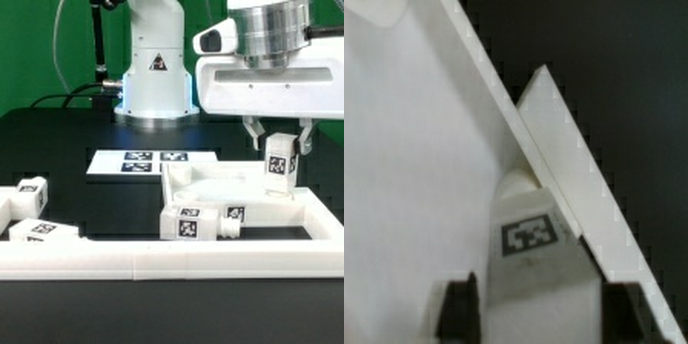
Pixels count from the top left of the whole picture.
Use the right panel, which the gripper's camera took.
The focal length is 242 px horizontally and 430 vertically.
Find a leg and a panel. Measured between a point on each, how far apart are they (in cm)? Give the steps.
Leg: at (529, 230), depth: about 9.2 cm
Panel: at (406, 154), depth: about 15.3 cm
Offset across the image: about 7.7 cm
Depth offset = 15.3 - 9.2 = 6.1 cm
Straight-line distance = sqrt(offset across the image^2 + depth offset^2) = sqrt(7.7^2 + 6.1^2) = 9.8 cm
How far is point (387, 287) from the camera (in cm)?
15.9
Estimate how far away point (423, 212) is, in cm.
15.7
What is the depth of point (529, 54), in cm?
15.7
